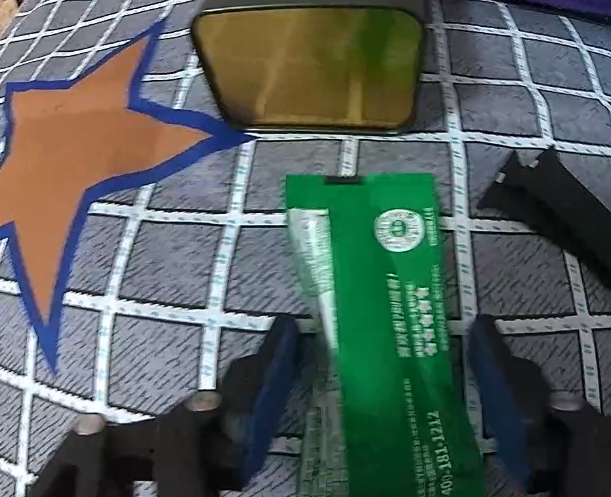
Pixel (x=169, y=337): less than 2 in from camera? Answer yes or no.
no
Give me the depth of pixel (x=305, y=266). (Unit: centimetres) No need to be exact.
13 cm
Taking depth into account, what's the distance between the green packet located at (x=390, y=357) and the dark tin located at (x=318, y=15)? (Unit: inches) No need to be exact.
4 in
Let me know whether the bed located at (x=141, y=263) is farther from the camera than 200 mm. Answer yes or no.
no
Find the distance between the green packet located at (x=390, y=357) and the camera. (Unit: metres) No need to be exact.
0.11 m
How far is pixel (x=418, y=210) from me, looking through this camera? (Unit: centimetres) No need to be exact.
13 cm
